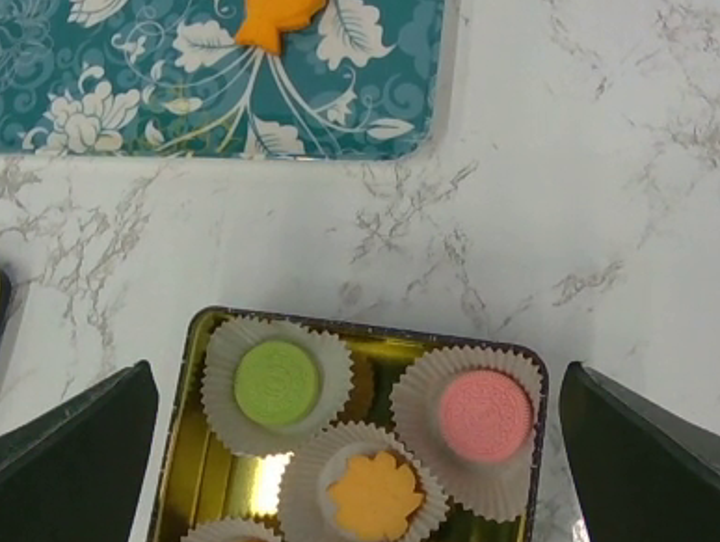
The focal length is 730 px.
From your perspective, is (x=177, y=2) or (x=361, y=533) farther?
(x=177, y=2)

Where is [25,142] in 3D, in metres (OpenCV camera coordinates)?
(-0.211, -0.081, 0.458)

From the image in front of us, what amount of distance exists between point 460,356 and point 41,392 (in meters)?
0.25

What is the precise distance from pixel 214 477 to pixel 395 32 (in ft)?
0.86

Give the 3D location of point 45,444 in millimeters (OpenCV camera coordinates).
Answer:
(-44, 24, 101)

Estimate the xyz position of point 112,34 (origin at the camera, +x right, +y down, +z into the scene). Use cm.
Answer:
(-15.6, -14.9, 46.1)

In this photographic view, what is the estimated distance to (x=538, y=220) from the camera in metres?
0.38

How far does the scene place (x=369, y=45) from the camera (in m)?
0.42

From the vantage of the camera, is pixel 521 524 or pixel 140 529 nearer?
pixel 521 524

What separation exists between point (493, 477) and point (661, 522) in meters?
0.25

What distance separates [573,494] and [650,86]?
214 millimetres

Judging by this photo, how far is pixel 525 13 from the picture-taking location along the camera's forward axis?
1.338ft

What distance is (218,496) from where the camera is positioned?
36.7 cm

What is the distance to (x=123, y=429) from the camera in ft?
0.43

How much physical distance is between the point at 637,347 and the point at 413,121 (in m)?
0.17

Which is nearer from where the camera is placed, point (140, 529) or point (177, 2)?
point (140, 529)

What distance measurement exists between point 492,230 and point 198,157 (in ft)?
0.58

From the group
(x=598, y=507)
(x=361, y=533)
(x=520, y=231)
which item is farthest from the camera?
(x=520, y=231)

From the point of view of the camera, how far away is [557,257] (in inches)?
14.70

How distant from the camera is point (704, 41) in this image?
15.05 inches

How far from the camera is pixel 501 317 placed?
37.3 centimetres

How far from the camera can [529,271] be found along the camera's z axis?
37.5cm

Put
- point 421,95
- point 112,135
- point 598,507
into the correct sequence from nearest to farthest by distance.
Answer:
point 598,507 < point 421,95 < point 112,135
